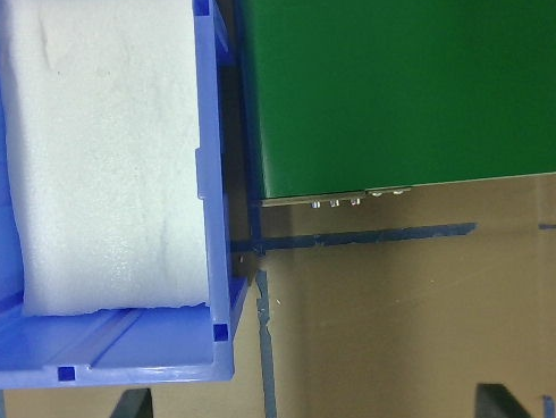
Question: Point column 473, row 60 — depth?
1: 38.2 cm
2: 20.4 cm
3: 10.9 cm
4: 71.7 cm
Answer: 1

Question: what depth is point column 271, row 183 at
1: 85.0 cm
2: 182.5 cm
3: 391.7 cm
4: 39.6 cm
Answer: 4

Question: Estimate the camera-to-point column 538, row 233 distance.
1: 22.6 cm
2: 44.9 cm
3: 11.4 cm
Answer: 2

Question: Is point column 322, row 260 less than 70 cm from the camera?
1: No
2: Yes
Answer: 2

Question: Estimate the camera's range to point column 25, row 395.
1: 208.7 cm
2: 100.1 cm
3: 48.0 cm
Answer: 3

